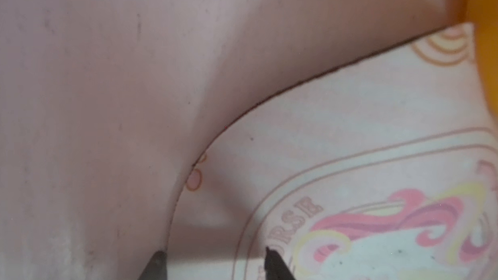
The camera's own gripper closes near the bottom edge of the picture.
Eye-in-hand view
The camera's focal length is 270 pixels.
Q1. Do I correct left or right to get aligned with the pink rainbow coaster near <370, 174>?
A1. right

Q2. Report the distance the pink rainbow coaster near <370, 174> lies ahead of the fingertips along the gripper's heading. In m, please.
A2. 0.013 m

